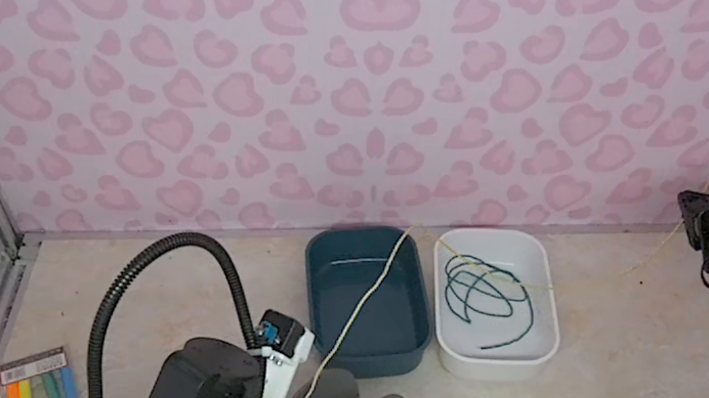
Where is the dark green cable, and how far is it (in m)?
(527, 292), 1.150 m
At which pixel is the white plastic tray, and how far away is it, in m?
(496, 309), 1.120 m
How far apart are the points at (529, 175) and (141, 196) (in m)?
0.609
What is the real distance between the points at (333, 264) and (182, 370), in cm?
65.8
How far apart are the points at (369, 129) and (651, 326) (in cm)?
50.4
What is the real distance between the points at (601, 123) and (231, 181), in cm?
56.0
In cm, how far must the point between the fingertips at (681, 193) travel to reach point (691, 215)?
10.0
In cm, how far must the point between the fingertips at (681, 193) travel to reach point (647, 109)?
16.7
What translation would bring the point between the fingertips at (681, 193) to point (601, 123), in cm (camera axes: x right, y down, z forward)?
-6.5, -11.9, 11.4
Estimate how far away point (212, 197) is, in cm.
121.7
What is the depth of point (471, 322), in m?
1.114
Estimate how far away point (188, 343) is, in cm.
54.8
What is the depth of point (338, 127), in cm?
111.9
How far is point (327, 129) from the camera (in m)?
1.122
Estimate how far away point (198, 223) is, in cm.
125.9
